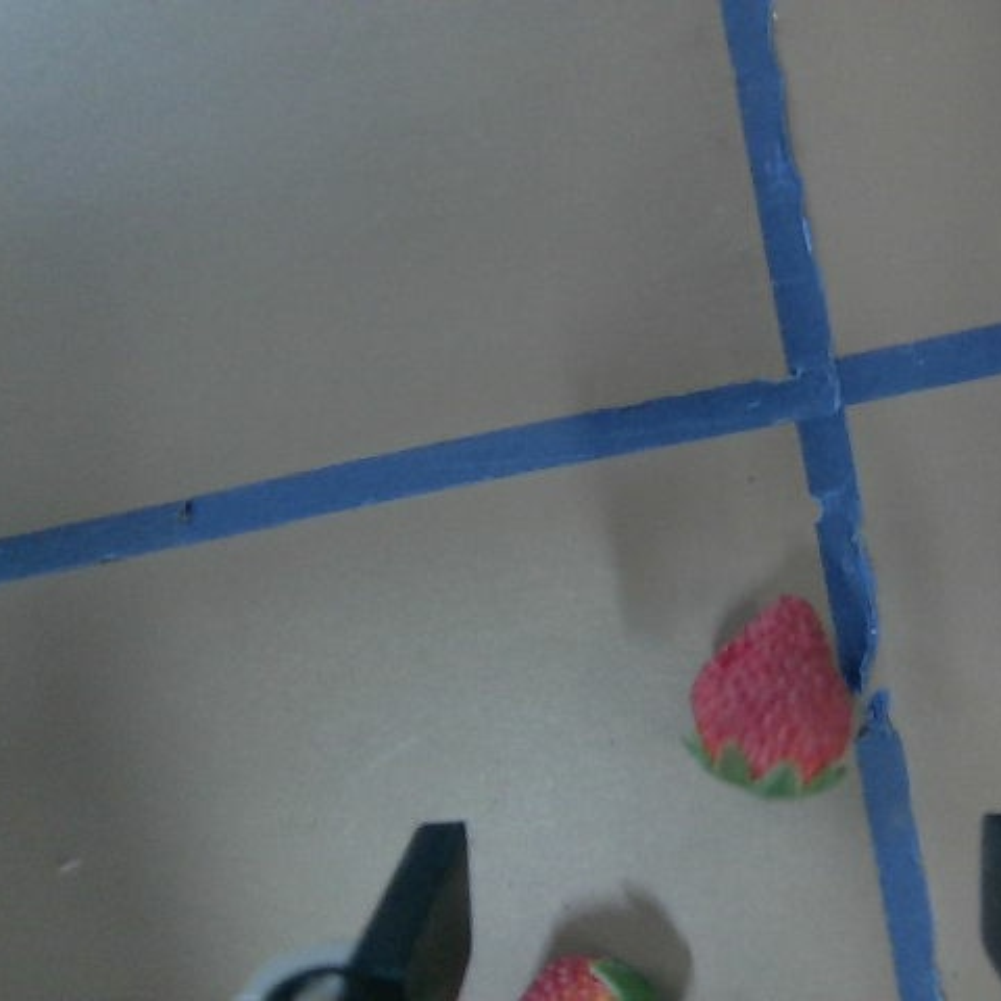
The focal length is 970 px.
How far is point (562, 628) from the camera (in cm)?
20.5
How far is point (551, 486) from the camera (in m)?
0.202
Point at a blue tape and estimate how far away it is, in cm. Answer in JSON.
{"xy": [883, 766], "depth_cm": 20.2}
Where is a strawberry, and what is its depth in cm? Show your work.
Location: (772, 703)
Opposite edges: (723, 649), (839, 775)
Size in pixels = sqrt((839 - 723)**2 + (775 - 649)**2) = 171 px
Actual size ~ 3.6 cm
Depth = focal length * actual size / size in pixels = 970 * 3.6 / 171 = 20.4 cm
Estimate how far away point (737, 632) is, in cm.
20.1
